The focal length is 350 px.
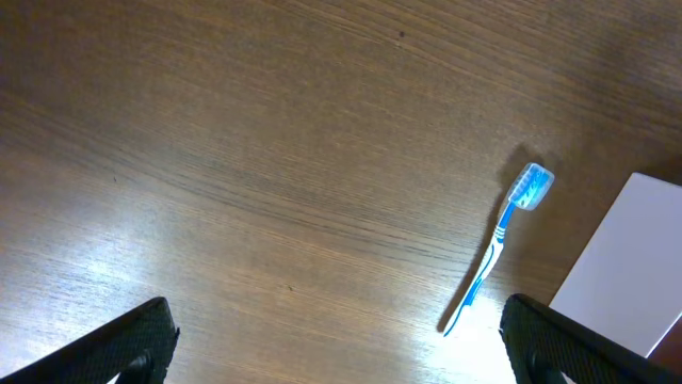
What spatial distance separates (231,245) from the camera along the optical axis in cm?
31.6

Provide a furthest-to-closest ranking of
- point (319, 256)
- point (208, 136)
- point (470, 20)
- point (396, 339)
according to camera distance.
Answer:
point (396, 339), point (319, 256), point (208, 136), point (470, 20)

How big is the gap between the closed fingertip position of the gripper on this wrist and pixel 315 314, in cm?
25.8

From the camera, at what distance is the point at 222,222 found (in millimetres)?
308

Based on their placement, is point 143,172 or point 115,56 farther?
point 143,172

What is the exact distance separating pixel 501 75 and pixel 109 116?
1.031ft

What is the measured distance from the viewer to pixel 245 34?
0.848 feet

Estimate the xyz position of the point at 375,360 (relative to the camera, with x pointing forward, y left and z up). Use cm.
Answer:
(35.3, -3.4, -17.1)

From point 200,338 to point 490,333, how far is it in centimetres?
29.1

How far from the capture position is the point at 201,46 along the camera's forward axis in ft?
0.86

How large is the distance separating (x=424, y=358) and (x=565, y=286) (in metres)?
0.15

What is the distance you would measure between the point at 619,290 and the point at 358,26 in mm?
281

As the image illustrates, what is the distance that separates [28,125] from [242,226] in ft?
0.64

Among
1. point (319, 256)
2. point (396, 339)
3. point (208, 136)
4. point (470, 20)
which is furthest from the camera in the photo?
point (396, 339)

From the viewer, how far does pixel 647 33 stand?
9.92 inches

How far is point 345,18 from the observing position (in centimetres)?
25.4

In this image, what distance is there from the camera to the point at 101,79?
0.27 m

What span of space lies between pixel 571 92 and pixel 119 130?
0.36 metres

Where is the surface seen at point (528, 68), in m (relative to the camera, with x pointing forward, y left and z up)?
(0.261, -0.142, 0.094)

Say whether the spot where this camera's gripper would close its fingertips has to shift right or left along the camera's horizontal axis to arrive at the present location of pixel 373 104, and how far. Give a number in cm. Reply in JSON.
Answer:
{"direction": "right", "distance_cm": 2.6}

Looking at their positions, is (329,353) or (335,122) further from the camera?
(329,353)

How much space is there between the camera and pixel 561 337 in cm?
7.1

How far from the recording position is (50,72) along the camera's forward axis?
270 millimetres

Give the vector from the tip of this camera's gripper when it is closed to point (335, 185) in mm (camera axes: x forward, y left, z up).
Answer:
(199, 5, 40)

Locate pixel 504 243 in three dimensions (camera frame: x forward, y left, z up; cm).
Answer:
(30.9, -14.5, -4.6)

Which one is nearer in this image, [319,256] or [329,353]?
[319,256]

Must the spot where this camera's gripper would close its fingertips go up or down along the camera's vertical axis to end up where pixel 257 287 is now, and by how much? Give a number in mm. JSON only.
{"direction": "down", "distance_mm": 56}
